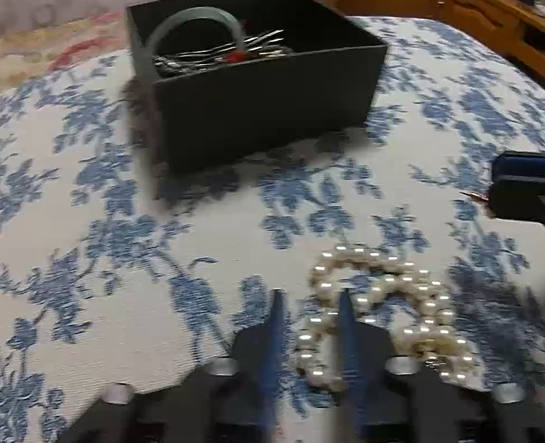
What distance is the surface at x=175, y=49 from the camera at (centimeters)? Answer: Approximately 22.9 centimeters.
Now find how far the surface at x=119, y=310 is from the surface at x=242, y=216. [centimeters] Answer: Approximately 7.0 centimeters.
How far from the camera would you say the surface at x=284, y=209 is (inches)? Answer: Approximately 6.5 inches.
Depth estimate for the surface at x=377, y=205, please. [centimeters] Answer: Approximately 17.1 centimeters.
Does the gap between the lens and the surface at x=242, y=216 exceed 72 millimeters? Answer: Yes.
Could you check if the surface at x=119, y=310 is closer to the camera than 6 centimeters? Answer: No.
